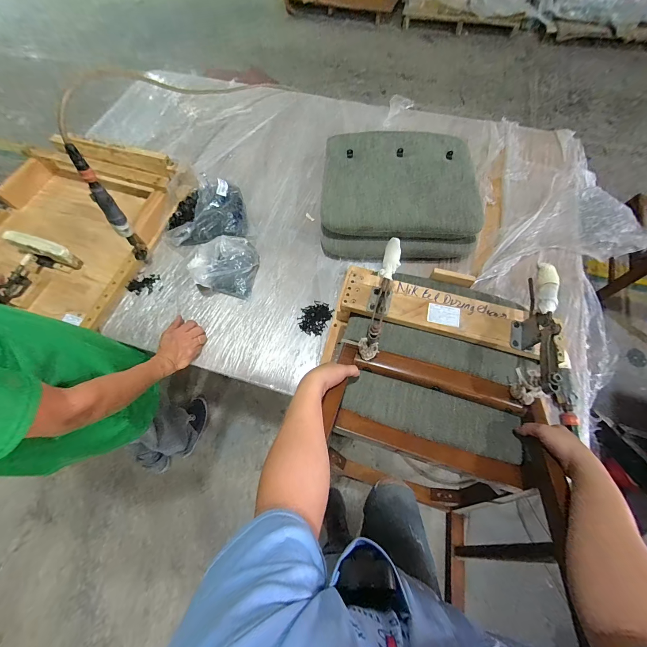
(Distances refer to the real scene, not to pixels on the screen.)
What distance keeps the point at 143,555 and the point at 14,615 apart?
0.548 metres

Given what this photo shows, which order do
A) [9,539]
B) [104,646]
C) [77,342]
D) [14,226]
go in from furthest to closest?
[9,539]
[104,646]
[14,226]
[77,342]

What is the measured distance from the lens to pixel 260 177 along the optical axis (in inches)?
40.02

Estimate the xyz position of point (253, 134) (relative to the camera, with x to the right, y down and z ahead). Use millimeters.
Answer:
(-272, -735, 1114)

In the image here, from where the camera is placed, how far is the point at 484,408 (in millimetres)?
599

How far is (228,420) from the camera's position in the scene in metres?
1.425

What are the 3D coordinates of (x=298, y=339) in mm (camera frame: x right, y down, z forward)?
(-65, 43, 762)

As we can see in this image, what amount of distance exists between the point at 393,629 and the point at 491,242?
36.03 inches

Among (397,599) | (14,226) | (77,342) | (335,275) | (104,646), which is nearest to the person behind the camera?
(397,599)

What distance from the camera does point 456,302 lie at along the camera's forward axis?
26.60 inches

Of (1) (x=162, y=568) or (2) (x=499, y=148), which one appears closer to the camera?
(2) (x=499, y=148)

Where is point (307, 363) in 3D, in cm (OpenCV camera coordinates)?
(-4.0, 10.4, 73.4)

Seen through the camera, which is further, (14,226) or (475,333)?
(14,226)

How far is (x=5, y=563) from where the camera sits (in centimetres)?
121.4

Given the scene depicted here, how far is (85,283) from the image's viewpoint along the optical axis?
0.855 meters

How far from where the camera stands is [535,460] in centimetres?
55.8

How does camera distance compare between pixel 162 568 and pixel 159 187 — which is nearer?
pixel 159 187

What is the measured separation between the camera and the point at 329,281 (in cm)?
82.3

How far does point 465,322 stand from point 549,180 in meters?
0.685

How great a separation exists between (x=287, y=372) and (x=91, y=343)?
0.460 metres

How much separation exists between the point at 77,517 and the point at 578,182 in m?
2.350

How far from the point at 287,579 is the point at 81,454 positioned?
72.2 cm

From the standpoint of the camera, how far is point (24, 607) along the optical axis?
115.5 cm
